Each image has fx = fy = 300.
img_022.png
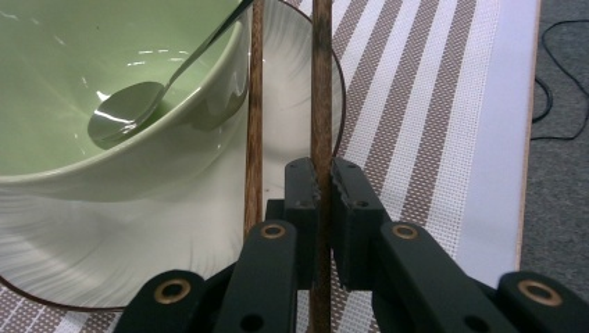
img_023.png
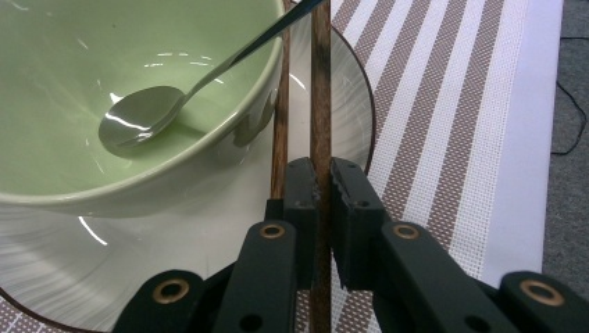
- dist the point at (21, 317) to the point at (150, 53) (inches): 5
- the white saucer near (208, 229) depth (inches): 5
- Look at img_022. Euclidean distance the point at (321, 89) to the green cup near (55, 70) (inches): 6
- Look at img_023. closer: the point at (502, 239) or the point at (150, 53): point at (502, 239)
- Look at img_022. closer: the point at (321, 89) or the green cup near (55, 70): point at (321, 89)
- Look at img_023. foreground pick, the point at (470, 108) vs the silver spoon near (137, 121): silver spoon near (137, 121)
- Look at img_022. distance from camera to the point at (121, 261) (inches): 5
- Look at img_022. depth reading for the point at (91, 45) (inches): 6
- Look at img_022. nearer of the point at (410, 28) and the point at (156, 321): point at (156, 321)
